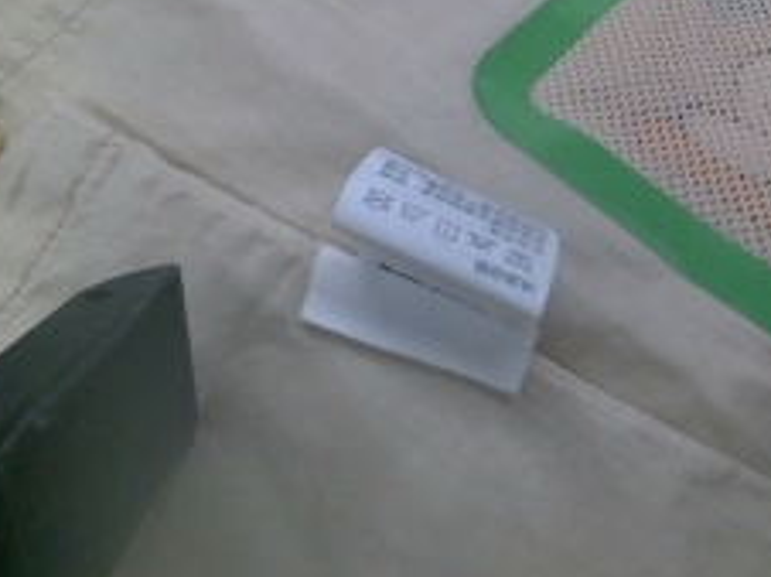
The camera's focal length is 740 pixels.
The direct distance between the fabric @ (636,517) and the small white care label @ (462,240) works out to 0.04 meters.
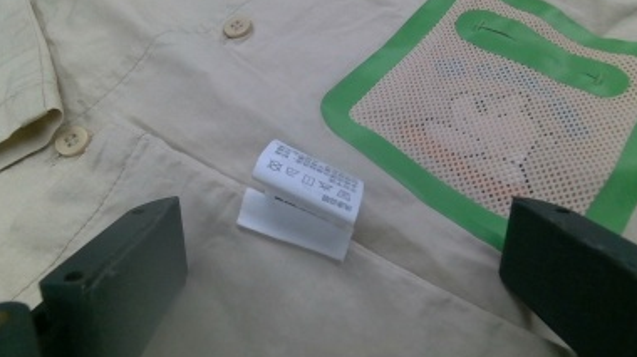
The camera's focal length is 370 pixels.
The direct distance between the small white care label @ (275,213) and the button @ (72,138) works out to 0.07 meters.
